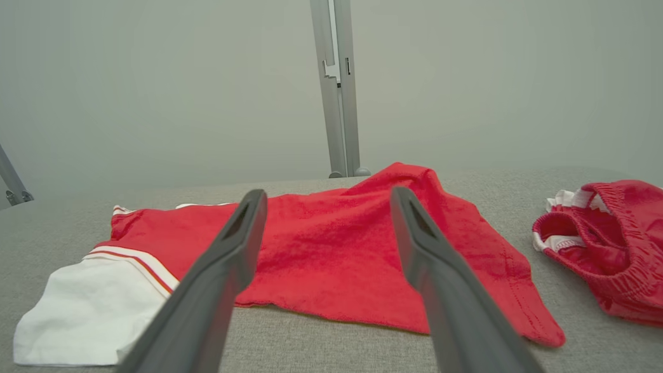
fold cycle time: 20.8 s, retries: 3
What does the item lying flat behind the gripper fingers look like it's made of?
It looks like soft fabric.
Please report the distance between the lens and the garment at (330,250). Report lengths in inches. Use a full sentence.
The garment at (330,250) lies at roughly 12in from the camera.
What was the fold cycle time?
20.8 s
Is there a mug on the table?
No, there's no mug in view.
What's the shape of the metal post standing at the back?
long, straight and narrow
the point at (241,280) or the point at (422,0) nearer to camera
Use a full sentence.
From the camera's viewpoint, the closer of the point at (241,280) and the point at (422,0) is the point at (241,280).
